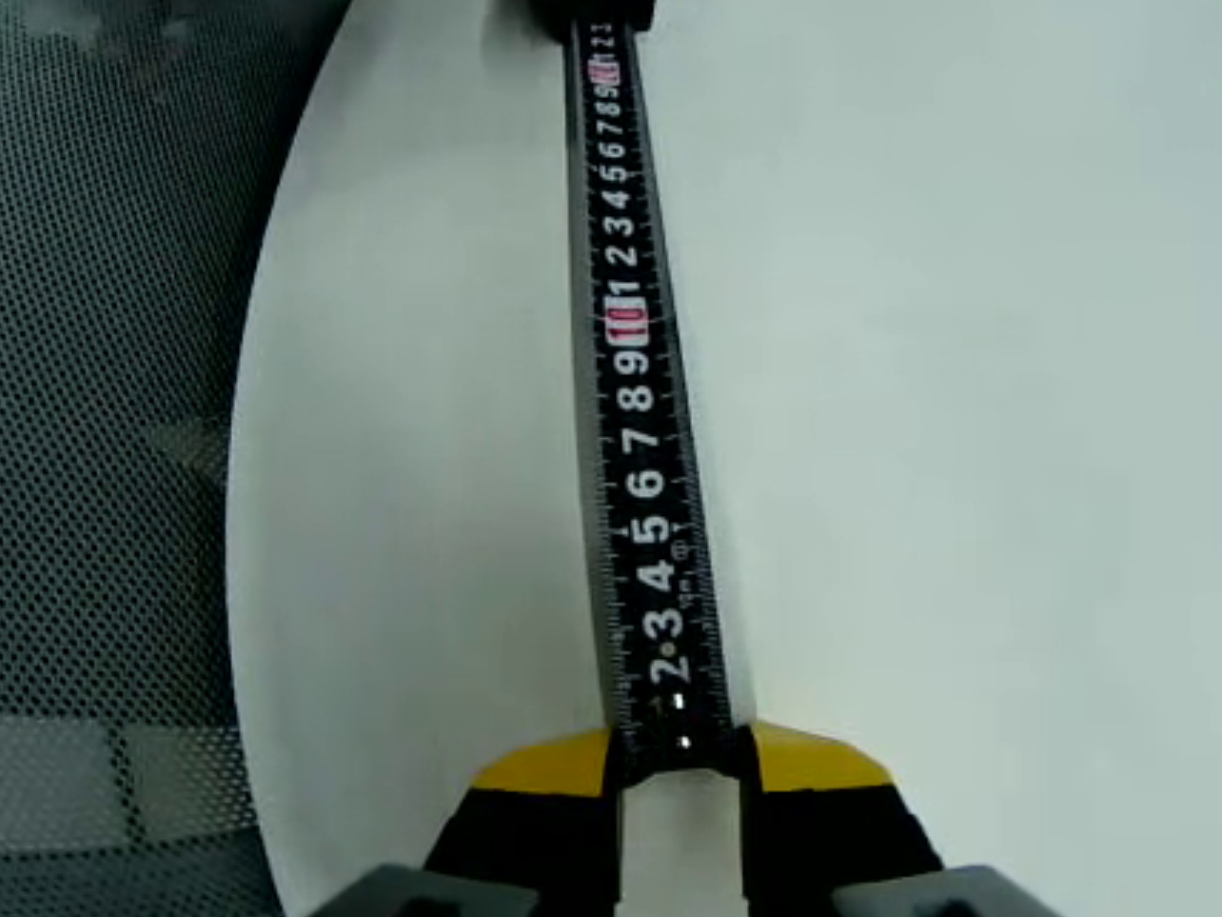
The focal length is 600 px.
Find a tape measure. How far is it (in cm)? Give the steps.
Position in the image: (649, 538)
Opposite edges: (583, 404), (684, 390)
Apparent span = √((684 − 583)² + (404 − 390)²) = 102 px
Physical span ≈ 2.3 cm
Depth = focal length × physical span ÷ apparent span = 600 × 2.3 ÷ 102 = 13.5 cm
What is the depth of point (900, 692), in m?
0.127
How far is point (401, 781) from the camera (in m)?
0.122
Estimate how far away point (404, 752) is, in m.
0.124
